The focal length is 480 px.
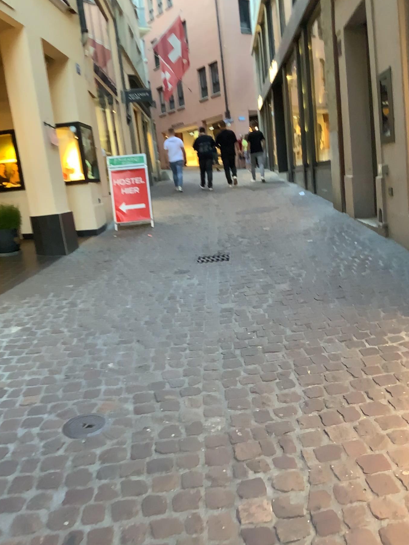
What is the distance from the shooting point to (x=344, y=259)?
172 inches

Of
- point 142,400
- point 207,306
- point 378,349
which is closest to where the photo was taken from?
point 142,400

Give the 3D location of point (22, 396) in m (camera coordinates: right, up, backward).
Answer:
(-0.95, -0.64, -2.49)

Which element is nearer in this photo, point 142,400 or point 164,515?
point 164,515

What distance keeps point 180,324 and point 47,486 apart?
1667mm

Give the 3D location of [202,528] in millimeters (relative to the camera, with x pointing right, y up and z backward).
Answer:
(-5, -820, -1538)

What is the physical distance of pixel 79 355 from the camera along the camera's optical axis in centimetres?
295

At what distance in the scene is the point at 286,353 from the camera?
2682mm

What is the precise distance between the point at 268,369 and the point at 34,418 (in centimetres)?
119

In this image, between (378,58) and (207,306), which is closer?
(207,306)

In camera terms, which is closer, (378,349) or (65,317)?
(378,349)

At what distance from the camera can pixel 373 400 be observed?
81.6 inches

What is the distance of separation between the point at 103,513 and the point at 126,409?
667mm

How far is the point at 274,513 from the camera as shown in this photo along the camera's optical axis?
5.13 feet

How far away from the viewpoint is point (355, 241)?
4963mm

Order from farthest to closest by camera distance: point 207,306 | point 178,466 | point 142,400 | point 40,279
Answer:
point 40,279 > point 207,306 > point 142,400 > point 178,466

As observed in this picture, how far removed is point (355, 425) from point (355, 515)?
1.54ft

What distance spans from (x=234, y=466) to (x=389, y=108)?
3668 millimetres

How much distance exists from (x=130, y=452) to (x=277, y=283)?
227 cm

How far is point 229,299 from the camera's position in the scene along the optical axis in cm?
372

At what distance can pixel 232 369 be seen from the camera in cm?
260

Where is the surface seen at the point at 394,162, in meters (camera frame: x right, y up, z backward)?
(1.74, 1.01, -4.39)

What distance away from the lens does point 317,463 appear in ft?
5.74
